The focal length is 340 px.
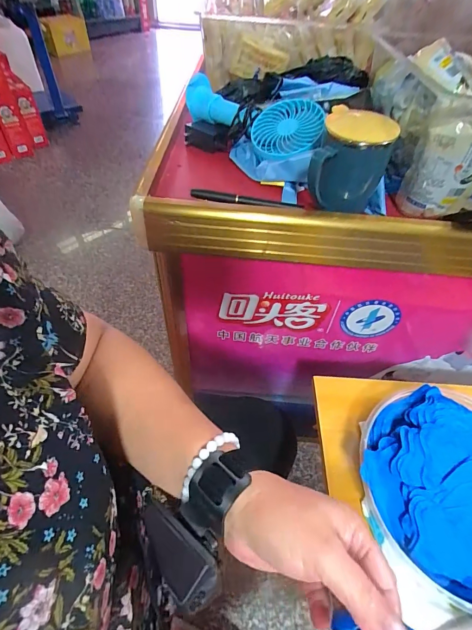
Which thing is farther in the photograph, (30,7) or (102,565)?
(30,7)

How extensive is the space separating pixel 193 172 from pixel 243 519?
434 mm

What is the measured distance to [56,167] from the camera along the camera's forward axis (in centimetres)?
161.7

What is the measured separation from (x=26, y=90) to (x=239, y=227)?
1.748 metres

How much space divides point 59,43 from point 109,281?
6.133 ft

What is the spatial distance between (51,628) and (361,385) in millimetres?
430

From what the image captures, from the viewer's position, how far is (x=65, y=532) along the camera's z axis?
195 mm

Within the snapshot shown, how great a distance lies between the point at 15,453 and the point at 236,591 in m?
0.752

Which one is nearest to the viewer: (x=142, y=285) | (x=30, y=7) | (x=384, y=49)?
(x=384, y=49)

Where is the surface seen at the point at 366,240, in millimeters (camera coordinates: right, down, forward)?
(156, -90, 412)

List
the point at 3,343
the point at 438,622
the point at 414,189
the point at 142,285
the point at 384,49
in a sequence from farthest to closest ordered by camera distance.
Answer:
the point at 142,285 > the point at 384,49 > the point at 414,189 > the point at 438,622 > the point at 3,343

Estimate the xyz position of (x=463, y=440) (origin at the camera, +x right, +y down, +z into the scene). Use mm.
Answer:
(264, 145, 399)

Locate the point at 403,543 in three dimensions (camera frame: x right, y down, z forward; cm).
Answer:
(17.7, 24.2, 36.4)

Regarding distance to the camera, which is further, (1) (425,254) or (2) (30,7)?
(2) (30,7)

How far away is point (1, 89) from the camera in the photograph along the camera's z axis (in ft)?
4.583

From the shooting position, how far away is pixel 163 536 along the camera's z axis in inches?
9.33

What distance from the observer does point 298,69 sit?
533mm

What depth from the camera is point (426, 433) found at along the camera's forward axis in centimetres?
40.7

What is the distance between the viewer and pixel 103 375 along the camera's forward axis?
29.7cm

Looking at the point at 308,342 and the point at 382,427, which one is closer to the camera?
the point at 382,427

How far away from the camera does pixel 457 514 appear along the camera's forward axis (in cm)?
36.5

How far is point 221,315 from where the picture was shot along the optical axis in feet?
1.838

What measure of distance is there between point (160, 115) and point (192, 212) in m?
1.891
